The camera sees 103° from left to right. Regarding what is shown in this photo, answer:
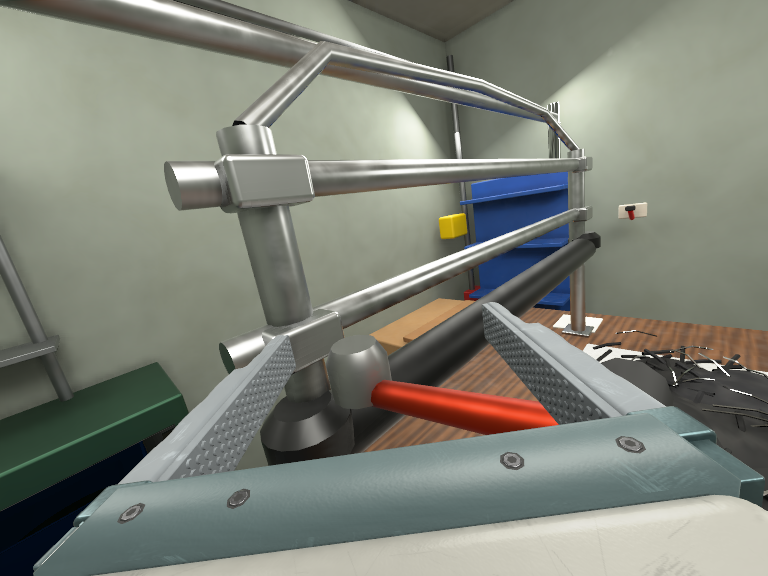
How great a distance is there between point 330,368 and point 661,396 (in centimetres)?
22.7

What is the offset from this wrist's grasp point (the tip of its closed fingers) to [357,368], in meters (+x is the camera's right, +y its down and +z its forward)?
(-0.025, 0.038, 0.063)

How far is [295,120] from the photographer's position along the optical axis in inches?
65.13

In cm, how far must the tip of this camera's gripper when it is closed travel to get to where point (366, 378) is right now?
8.1

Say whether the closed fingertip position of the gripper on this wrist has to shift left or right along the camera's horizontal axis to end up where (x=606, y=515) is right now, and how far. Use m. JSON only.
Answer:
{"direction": "right", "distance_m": 0.034}

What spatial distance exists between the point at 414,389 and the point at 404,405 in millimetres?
15

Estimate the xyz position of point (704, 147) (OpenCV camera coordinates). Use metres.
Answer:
(1.776, -0.779, 1.699)

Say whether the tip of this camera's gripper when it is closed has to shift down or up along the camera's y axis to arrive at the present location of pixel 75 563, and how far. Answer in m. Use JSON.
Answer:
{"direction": "down", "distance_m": 0.019}

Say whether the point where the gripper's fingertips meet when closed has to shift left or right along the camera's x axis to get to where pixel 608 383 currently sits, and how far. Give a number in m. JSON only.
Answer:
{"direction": "right", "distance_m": 0.071}

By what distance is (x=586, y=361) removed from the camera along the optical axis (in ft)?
0.373

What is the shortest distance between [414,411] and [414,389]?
1.6 cm

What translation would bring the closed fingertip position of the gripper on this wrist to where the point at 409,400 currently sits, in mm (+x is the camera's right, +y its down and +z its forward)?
(18, 55, 33)

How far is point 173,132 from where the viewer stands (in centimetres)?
128.1

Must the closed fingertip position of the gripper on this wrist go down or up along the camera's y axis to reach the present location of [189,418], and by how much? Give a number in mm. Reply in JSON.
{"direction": "down", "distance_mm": 19}

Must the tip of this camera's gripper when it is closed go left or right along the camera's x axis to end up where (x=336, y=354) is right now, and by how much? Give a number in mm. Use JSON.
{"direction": "left", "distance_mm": 45}

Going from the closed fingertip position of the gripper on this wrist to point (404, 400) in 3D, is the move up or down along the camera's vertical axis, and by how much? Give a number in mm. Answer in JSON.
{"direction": "down", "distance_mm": 57}

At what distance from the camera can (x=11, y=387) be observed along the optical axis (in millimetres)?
1015

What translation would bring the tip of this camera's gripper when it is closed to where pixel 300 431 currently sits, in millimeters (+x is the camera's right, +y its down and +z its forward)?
(-92, 123, 127)

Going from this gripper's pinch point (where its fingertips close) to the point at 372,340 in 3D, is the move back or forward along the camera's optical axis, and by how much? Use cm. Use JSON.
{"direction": "forward", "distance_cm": 8.7}

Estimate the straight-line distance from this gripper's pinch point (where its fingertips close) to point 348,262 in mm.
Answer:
1780
